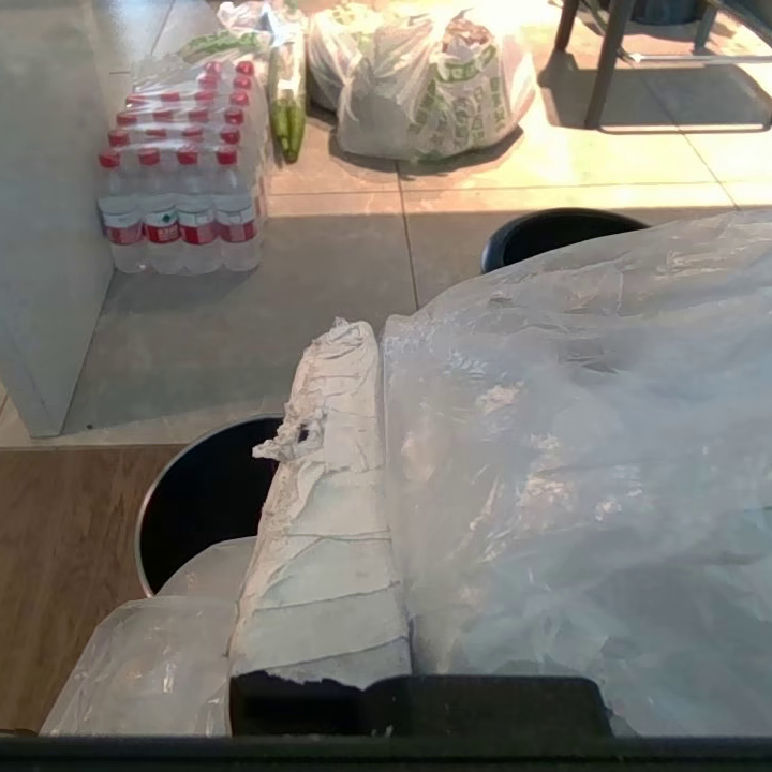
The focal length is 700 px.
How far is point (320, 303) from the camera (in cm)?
112.8
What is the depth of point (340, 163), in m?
1.43
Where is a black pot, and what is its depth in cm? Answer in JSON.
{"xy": [203, 500], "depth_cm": 58.6}
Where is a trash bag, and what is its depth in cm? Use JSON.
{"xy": [422, 76], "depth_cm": 128.9}
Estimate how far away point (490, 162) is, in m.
1.41
